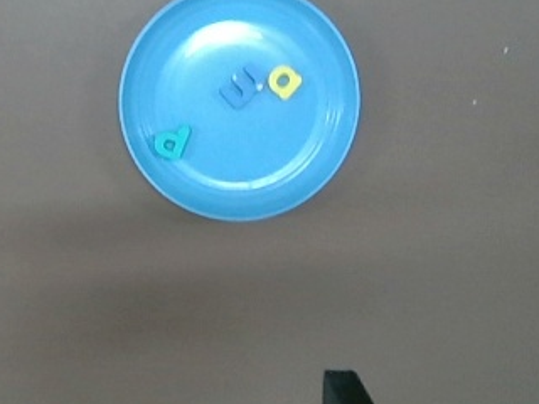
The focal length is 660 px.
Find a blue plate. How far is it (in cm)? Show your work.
Position in the image: (241, 81)
Edge pixels: (120, 100), (359, 100)
Size in pixels = 359 − 120 = 239 px
True size ≈ 19.6 cm
Depth = focal length × true size ÷ size in pixels = 660 × 19.6 ÷ 239 = 54.1 cm
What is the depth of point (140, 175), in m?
0.569
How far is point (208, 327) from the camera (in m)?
0.584
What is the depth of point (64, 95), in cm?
56.1
